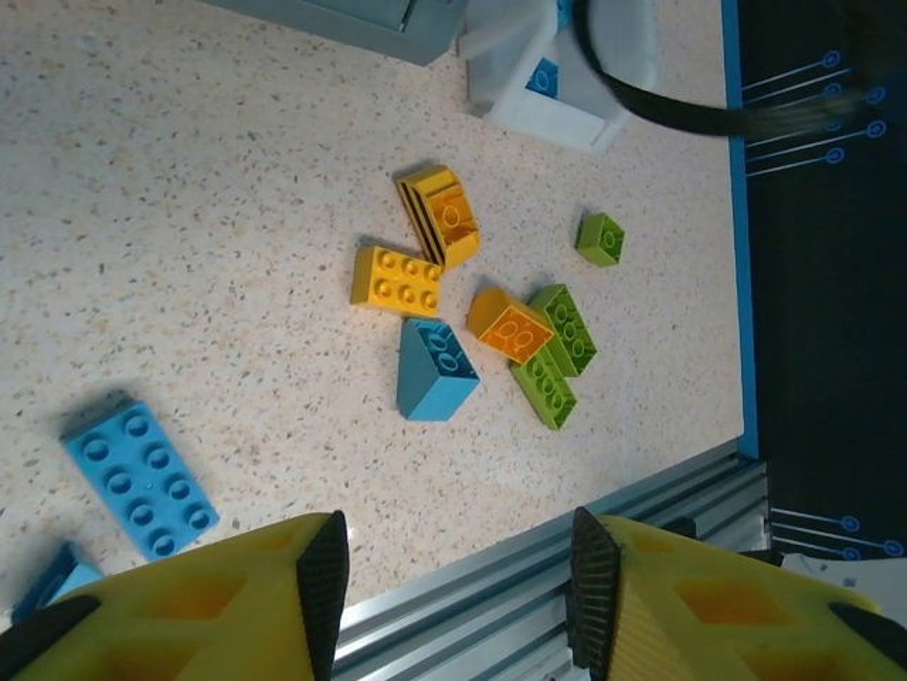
### Is the orange lego seen at <505, 325> further left than the gripper is? Return a boolean.
False

### What distance is the blue lego seen at <124, 454> from the robot's fingertips?
18 centimeters, roughly.

### how far forward must the claw go to be level with the lime green lego seen at <571, 346>
The lime green lego seen at <571, 346> is 30 centimeters ahead.

### The gripper must shift which way to line up with the lime green lego seen at <571, 346>, left or right?
The answer is right.

### Give the depth of the orange lego seen at <505, 325> relative to the camera.
36 centimeters or so.

